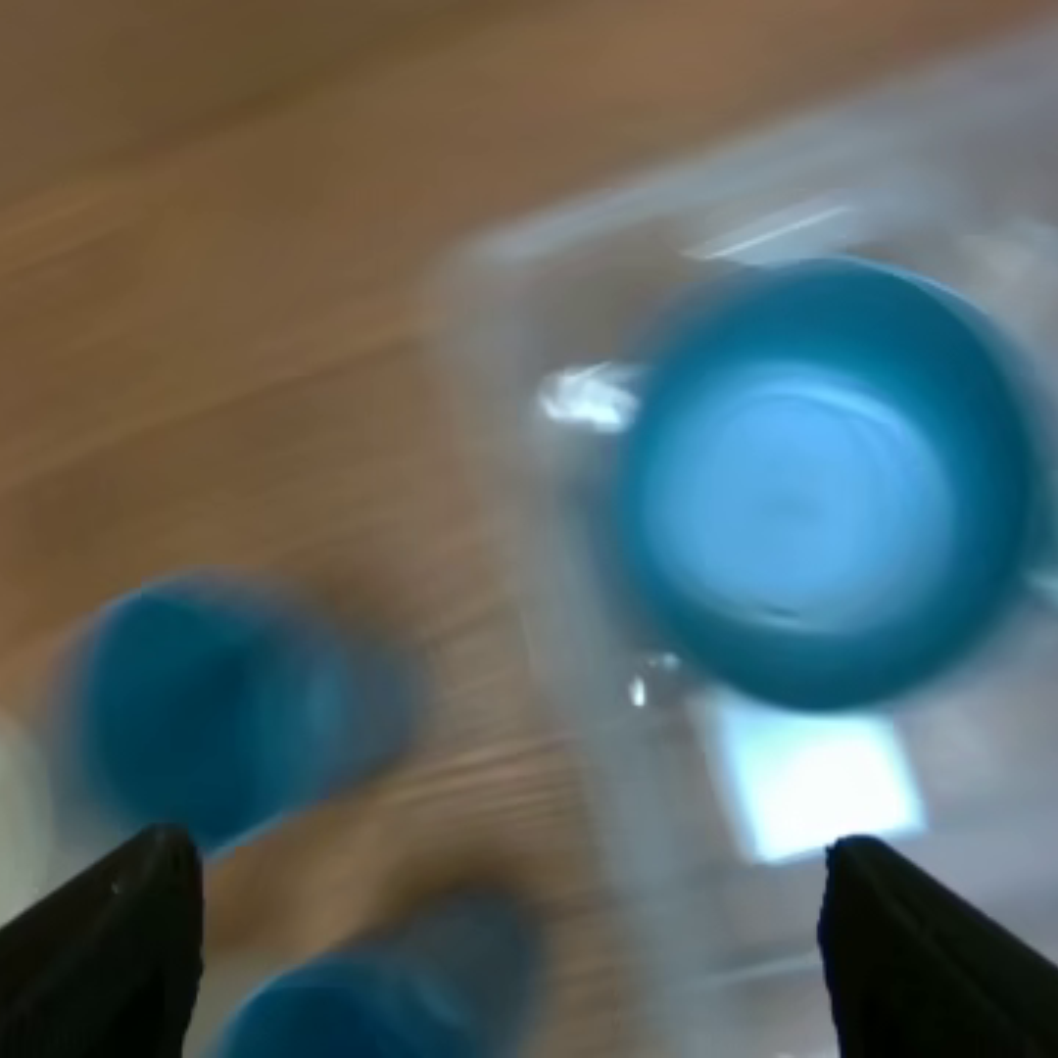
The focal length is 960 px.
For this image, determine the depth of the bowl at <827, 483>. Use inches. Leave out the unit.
15.7
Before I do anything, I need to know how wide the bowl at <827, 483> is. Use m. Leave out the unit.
0.162
